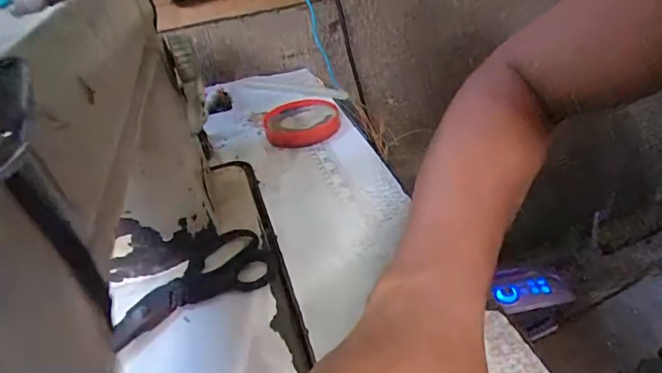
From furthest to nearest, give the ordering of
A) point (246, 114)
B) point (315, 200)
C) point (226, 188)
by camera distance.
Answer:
point (246, 114), point (226, 188), point (315, 200)

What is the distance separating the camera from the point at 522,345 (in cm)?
27.8

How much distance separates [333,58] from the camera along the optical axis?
843 millimetres

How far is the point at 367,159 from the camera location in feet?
1.57

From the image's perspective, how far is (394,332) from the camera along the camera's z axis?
22.0 cm

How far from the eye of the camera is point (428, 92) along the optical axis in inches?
39.65

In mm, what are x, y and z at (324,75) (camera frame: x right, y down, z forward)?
(-13, -210, 919)

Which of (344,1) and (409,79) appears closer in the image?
(344,1)

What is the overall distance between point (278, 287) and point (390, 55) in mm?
654

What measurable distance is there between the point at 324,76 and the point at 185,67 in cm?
55.1

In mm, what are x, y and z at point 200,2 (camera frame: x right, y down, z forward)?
(-195, -274, 720)

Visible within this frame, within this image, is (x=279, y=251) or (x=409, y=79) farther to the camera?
(x=409, y=79)

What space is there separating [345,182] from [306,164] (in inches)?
2.16

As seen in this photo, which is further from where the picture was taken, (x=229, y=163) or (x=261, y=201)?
(x=229, y=163)

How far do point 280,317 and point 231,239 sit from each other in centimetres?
9.5

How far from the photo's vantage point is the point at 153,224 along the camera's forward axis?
1.156 ft

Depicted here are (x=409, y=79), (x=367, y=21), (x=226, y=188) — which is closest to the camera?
(x=226, y=188)

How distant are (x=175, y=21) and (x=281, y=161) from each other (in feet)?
1.32

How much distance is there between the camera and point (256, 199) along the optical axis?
1.490ft

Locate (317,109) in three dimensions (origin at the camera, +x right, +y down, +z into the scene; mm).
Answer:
(-16, -89, 554)

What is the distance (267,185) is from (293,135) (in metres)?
0.08

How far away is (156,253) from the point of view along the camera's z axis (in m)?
0.36

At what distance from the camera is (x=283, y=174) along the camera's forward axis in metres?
0.47
